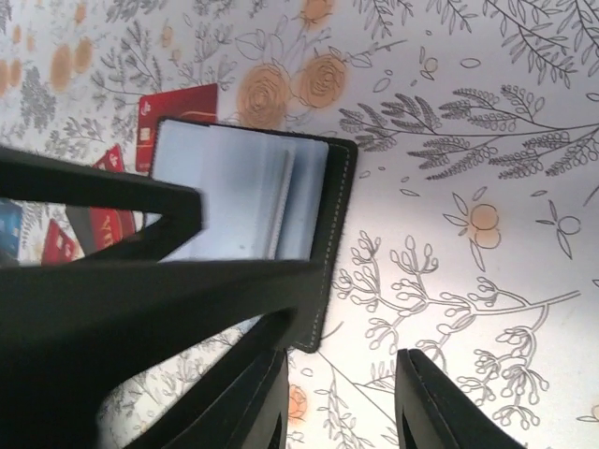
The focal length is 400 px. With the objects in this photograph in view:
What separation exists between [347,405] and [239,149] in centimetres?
13.8

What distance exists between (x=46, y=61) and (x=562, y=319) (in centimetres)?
46.6

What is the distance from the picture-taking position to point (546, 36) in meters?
0.136

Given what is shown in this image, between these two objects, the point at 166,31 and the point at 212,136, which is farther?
the point at 166,31

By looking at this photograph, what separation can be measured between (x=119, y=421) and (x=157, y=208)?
0.822ft

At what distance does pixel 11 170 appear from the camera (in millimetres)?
108

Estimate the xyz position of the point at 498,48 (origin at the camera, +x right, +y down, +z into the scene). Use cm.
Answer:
(7.6, -6.7, 14.6)

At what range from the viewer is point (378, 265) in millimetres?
177

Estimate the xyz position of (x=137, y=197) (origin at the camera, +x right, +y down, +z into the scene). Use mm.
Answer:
(-50, -8, 129)

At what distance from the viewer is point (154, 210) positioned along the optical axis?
0.443ft

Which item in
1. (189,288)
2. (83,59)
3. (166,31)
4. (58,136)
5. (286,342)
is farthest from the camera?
(58,136)

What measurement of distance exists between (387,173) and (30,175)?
12.7 cm

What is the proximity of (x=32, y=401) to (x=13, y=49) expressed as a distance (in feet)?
1.734

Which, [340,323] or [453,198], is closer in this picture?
[453,198]

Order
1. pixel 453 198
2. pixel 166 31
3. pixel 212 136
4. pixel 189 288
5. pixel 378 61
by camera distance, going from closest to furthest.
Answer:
1. pixel 189 288
2. pixel 453 198
3. pixel 378 61
4. pixel 212 136
5. pixel 166 31

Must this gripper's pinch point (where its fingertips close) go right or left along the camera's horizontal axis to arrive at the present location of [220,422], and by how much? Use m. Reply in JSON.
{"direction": "left", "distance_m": 0.023}

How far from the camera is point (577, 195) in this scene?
12.9cm

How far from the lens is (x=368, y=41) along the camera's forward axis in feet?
0.600

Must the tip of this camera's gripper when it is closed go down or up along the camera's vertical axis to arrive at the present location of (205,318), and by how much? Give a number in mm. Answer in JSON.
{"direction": "up", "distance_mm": 18}

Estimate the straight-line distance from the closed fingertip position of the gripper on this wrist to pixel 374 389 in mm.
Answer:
95

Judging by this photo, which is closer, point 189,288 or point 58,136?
point 189,288

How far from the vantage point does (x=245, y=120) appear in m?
0.232

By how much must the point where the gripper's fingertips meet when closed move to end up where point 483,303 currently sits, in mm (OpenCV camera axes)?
(60, -4, 54)

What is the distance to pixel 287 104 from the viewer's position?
0.213m

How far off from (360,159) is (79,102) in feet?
0.937

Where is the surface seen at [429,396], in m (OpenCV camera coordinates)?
(0.022, 0.029, 0.067)

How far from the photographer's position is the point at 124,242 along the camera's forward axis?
0.141 meters
